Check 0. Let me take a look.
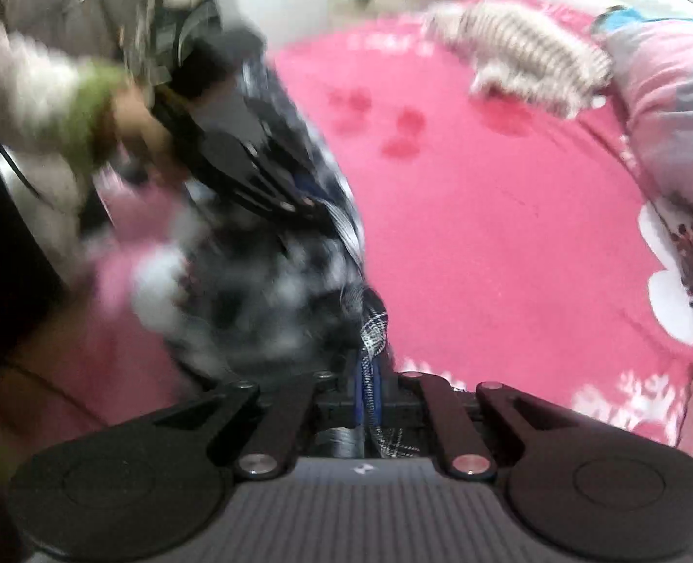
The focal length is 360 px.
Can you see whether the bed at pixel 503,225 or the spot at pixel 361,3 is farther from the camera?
the spot at pixel 361,3
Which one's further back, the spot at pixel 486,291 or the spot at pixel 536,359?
the spot at pixel 486,291
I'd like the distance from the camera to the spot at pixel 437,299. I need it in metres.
0.282 m
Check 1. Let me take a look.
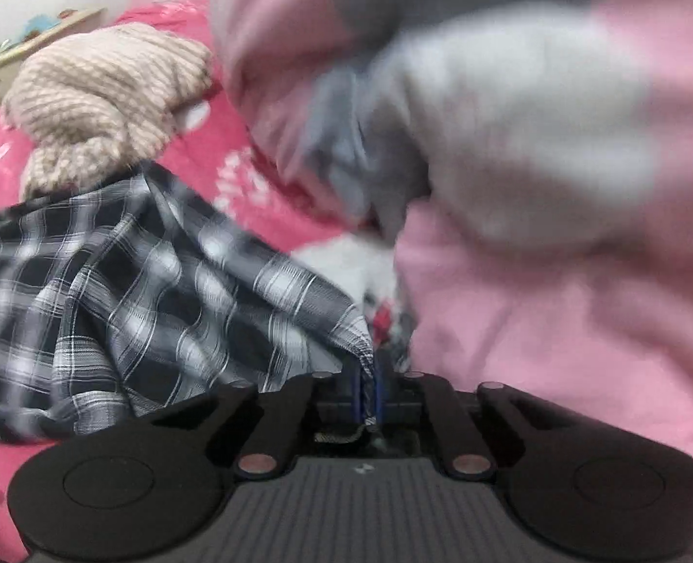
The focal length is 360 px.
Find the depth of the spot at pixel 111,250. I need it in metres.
0.187 m
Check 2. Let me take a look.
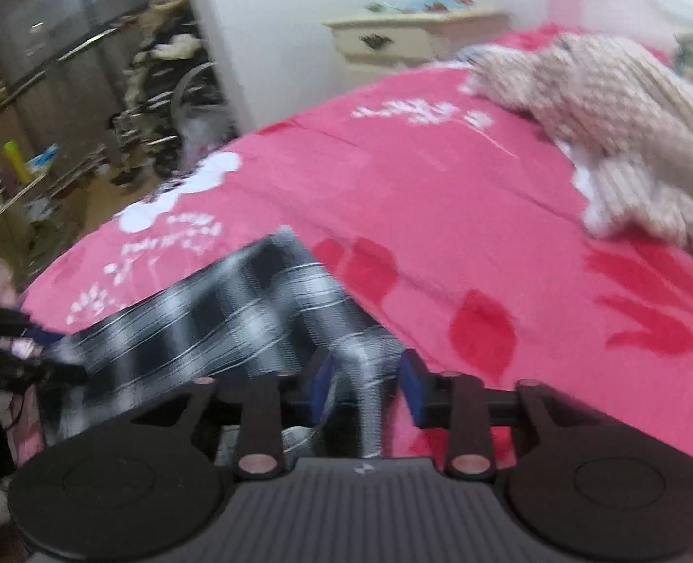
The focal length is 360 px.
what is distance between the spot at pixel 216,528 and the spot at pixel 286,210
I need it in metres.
0.304 m
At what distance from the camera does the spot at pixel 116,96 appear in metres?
2.166 m
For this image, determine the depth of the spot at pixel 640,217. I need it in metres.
0.178 m
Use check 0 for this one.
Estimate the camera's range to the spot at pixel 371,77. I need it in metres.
0.551 m
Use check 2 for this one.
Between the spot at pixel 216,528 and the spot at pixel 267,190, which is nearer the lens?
the spot at pixel 216,528
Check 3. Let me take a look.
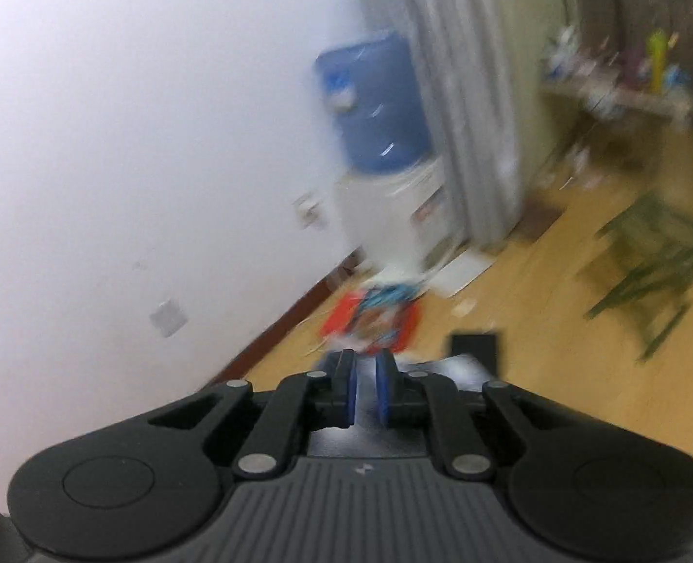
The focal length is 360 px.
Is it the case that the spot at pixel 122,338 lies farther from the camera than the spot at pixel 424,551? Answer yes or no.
yes
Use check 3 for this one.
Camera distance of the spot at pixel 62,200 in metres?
0.715 m
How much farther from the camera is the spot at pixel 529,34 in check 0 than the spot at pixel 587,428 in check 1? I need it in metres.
0.337 m
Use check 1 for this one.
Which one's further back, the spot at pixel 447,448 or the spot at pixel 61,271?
the spot at pixel 61,271
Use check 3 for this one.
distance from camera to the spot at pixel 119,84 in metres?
0.696 m
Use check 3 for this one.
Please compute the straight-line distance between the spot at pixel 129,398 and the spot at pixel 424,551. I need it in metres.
1.303 m
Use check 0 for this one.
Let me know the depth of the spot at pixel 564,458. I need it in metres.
0.052 m
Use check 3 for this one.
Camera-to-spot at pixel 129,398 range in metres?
1.030 m
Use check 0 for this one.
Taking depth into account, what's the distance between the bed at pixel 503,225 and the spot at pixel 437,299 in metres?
0.104 m
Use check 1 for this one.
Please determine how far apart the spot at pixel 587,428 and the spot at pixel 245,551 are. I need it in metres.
0.070 m
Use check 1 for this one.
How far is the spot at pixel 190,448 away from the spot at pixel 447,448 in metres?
0.050 m
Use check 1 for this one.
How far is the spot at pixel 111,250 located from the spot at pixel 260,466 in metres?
0.187 m
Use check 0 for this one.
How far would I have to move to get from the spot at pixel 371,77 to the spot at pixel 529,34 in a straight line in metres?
0.275 m
